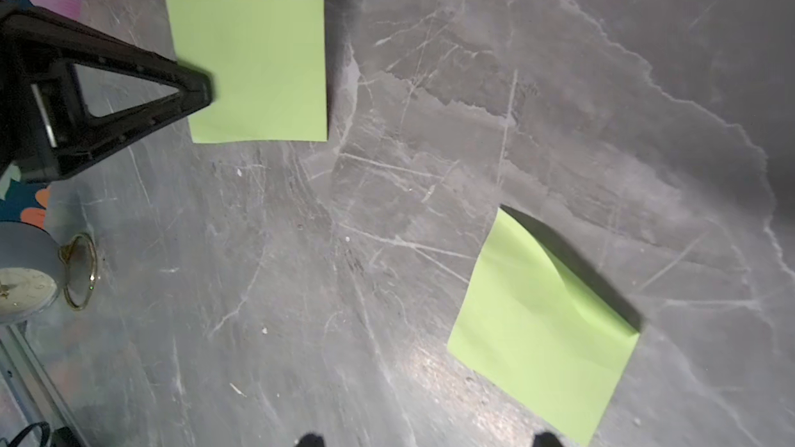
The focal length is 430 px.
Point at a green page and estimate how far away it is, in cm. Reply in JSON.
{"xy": [248, 36], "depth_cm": 22.4}
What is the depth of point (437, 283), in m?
0.22
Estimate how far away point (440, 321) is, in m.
0.22
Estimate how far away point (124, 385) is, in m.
0.39
